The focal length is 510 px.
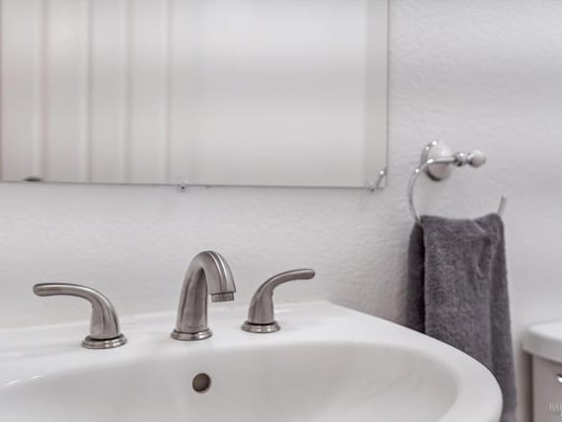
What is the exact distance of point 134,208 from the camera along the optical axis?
2.72 ft

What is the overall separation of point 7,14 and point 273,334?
624 millimetres

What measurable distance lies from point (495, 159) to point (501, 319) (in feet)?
1.14

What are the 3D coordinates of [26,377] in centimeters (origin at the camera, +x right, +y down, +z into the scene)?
(-29, 19, 58)

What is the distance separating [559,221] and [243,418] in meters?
0.90

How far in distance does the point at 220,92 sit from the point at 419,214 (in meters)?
0.47

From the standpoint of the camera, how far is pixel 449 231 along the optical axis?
3.21 ft

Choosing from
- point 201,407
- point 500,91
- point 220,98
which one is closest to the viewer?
point 201,407

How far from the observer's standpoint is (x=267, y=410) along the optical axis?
0.72 meters

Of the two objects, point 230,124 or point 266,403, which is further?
point 230,124

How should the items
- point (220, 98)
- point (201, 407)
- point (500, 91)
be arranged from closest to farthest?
point (201, 407) < point (220, 98) < point (500, 91)

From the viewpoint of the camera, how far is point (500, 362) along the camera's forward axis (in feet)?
3.32

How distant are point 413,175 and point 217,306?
46 cm

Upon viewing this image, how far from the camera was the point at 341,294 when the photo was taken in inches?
38.9

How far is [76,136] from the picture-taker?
80 cm

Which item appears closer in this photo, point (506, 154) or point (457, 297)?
point (457, 297)

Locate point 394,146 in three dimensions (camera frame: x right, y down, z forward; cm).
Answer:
(23, -13, 104)

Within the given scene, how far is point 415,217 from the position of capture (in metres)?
1.01

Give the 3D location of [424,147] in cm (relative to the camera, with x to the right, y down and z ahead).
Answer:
(29, -13, 106)

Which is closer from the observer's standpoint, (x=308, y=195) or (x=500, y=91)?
(x=308, y=195)

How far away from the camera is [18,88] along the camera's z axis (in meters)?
0.76

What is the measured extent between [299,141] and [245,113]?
116mm

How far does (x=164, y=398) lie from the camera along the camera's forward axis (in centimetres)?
67
